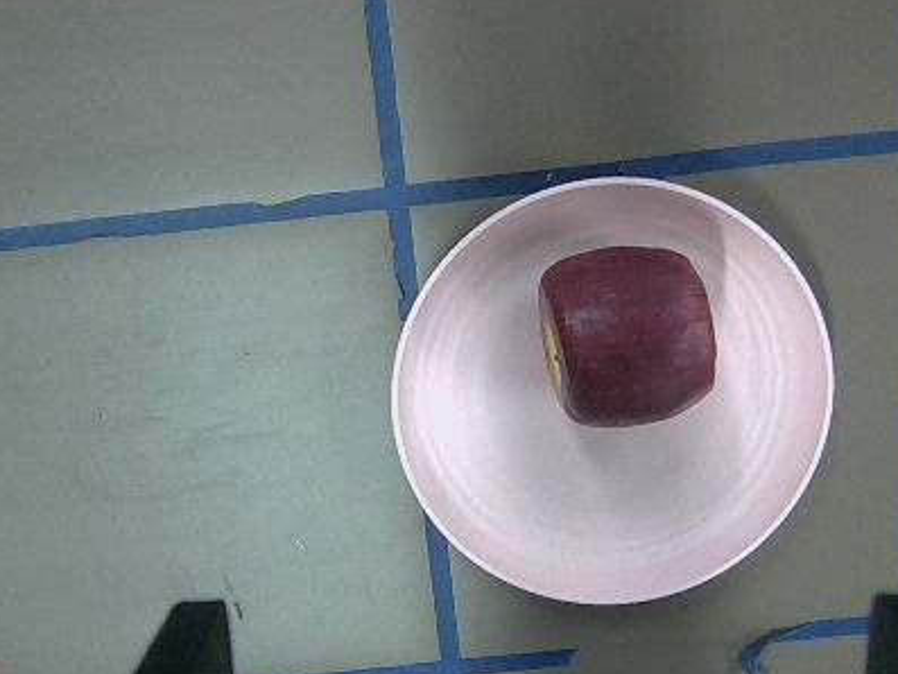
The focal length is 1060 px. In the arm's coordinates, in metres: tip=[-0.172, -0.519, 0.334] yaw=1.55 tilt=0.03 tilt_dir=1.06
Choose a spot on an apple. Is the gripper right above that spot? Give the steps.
Apple: at (629, 349)
Where the gripper would land: (490, 293)
Offset right in the image ~ 0.052 m
Offset up in the image ~ -0.013 m
Image right, in the arm's axes = (cos(yaw), sin(yaw)) = (cos(1.55), sin(1.55)) = (0.021, 1.000)
Image up, in the arm's axes = (-sin(yaw), cos(yaw)) = (-1.000, 0.021)
Move = offset right * image right + offset up * image up = 0.052 * (0.021, 1.000) + (-0.013) * (-1.000, 0.021) = (0.014, 0.052) m
Goal = tip + move = (-0.172, -0.519) + (0.014, 0.052) = (-0.158, -0.467) m
Length of the move = sqrt(0.014**2 + 0.052**2) = 0.054 m
Lined up (within 0.02 m)? 0.054 >= 0.02, so no
